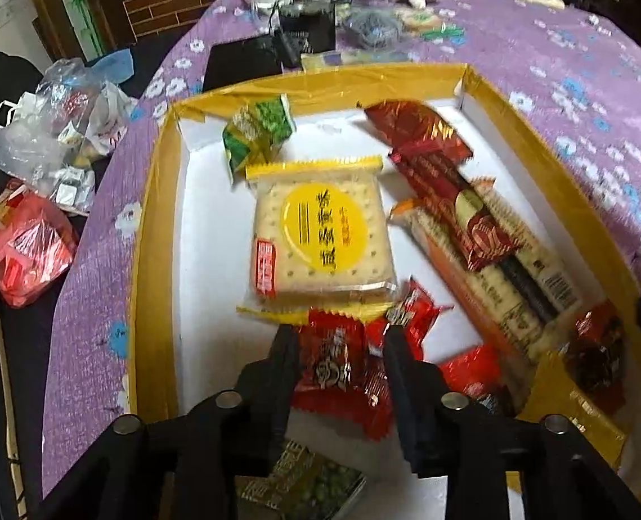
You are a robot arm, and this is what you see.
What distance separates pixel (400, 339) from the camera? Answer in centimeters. The depth is 10.6 centimeters.
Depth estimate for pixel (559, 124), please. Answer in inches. It's 9.4 inches away.
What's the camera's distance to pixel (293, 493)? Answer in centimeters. It's roughly 10.4 centimeters from the lens.
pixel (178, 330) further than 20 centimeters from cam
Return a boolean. False
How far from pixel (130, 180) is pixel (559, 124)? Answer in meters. I'd say 0.360 meters.
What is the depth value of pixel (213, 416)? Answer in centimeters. That's 7.2 centimeters.
